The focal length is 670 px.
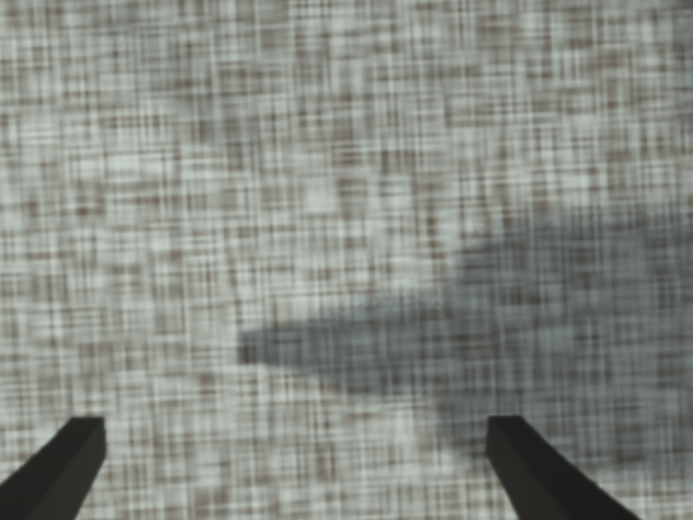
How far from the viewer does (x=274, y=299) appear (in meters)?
0.172

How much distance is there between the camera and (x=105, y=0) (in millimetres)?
167

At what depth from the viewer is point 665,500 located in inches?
7.17

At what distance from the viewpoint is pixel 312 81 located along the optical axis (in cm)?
17.2

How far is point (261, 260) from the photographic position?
171 millimetres

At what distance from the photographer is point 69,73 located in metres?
0.166

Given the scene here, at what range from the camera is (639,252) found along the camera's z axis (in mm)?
181

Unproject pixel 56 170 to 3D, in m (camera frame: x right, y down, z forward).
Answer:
(-0.075, -0.023, 0.166)

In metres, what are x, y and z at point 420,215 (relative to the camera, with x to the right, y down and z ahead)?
(0.019, -0.012, 0.175)

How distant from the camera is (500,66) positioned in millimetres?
177

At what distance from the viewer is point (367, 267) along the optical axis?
174mm
